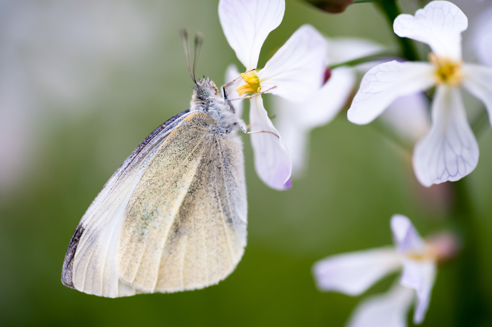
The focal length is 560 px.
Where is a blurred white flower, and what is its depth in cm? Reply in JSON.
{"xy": [382, 265], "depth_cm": 6.9}
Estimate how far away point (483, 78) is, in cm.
5.5
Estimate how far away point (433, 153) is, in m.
0.055
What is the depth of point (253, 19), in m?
0.056
